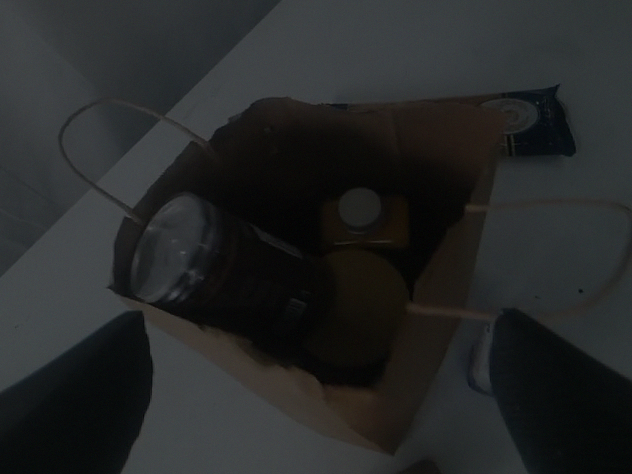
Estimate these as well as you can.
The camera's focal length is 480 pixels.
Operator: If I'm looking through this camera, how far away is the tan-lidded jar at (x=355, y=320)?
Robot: 35.6 cm.
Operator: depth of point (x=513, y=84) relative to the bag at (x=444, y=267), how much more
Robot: 34.0 cm.
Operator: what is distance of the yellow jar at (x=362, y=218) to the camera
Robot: 40.4 cm.
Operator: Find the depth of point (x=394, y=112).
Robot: 33.2 cm.
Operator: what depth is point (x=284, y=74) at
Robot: 71.3 cm.
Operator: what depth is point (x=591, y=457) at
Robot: 7.9 cm.
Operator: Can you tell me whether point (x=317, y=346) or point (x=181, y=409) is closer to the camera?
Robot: Point (x=317, y=346).
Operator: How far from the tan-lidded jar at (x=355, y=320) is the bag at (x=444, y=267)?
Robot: 9.9 cm.
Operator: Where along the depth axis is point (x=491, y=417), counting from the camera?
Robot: 46.3 cm.
